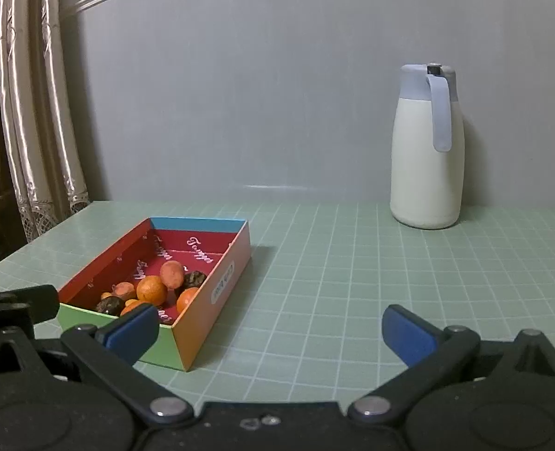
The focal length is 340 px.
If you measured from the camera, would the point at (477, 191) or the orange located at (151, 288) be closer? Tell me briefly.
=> Pretty sure it's the orange located at (151, 288).
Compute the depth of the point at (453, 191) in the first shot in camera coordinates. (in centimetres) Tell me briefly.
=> Its depth is about 50.6 cm.
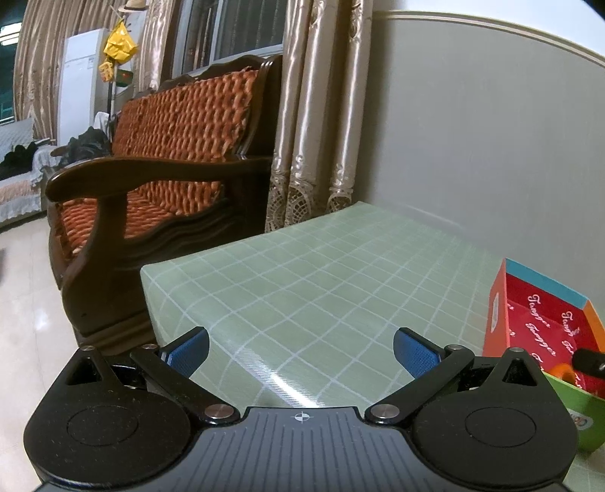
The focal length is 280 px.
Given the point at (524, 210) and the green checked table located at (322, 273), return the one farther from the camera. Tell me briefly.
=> It's the point at (524, 210).
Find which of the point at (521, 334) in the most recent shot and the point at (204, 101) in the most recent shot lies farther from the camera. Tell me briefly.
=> Farther: the point at (204, 101) in the most recent shot
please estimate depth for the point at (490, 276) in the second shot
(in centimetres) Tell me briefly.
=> I'd say 39.0 cm.
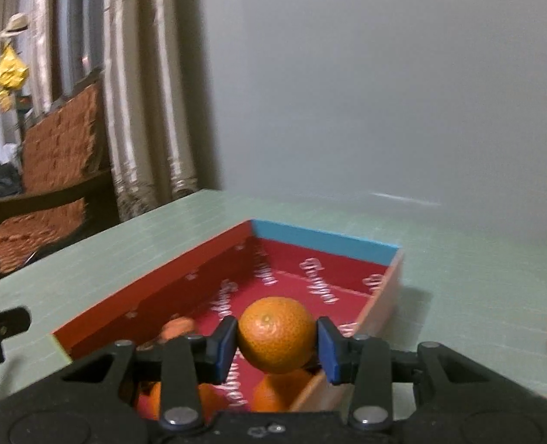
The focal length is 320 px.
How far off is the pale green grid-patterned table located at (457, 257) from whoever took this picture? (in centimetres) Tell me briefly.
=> Depth: 34.3 cm.
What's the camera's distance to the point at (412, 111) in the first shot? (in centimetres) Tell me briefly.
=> I'd estimate 48.0 cm.
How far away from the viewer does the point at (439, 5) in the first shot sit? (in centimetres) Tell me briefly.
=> It's roughly 49.2 cm from the lens.
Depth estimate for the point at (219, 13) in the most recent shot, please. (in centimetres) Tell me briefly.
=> I'd estimate 60.6 cm.
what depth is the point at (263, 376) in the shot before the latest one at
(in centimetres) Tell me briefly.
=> Approximately 19.3 cm.
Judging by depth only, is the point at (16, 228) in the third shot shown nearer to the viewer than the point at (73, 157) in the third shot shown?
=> no
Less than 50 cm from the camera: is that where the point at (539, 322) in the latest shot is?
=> yes
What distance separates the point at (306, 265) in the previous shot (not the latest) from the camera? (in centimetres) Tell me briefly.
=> About 34.9 cm from the camera.
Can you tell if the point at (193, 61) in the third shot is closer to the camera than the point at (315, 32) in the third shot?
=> no
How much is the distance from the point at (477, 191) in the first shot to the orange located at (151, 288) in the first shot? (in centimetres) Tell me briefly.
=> roughly 60.3 cm
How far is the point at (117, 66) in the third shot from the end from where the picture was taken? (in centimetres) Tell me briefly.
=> 71.2 cm, roughly.
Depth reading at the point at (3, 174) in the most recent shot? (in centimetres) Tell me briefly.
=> 152.9 cm, roughly.
